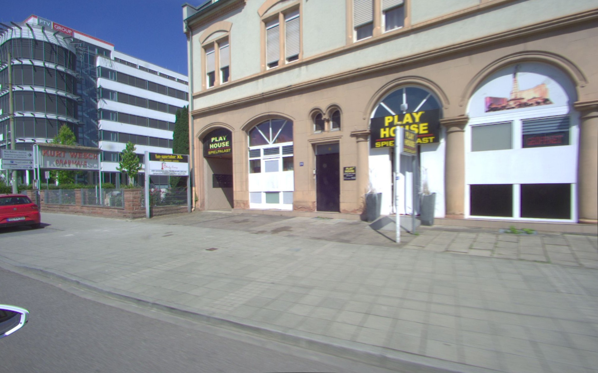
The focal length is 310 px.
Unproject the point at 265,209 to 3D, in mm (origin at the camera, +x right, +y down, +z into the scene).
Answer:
(-1475, 703, 13334)

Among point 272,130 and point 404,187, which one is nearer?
point 404,187

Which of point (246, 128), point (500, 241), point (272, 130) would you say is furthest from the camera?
point (246, 128)

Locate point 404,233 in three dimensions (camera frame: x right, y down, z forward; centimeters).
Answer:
(275, 104, 801)

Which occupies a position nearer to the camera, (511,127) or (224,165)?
(511,127)

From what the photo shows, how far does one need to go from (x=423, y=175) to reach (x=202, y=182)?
37.3 feet

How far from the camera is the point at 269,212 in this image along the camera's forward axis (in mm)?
12626

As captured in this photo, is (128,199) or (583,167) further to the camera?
(128,199)

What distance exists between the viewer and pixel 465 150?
8.72 metres

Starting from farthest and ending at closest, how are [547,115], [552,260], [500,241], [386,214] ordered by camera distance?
[386,214]
[547,115]
[500,241]
[552,260]

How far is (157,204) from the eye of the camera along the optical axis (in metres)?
14.8

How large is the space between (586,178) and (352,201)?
5724 millimetres

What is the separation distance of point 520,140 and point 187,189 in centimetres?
1414

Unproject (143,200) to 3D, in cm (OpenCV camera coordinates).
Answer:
(-764, 37, 1494)

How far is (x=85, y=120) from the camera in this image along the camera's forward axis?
159 feet

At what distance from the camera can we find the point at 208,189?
1667 cm

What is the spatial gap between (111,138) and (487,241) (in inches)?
2180

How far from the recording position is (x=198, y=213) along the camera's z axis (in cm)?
1461

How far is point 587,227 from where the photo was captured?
275 inches

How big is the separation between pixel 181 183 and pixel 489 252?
540 inches

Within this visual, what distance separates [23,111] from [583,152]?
5224 cm

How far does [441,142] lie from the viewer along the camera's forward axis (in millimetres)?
8913

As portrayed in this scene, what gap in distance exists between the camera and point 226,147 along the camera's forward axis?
46.5ft
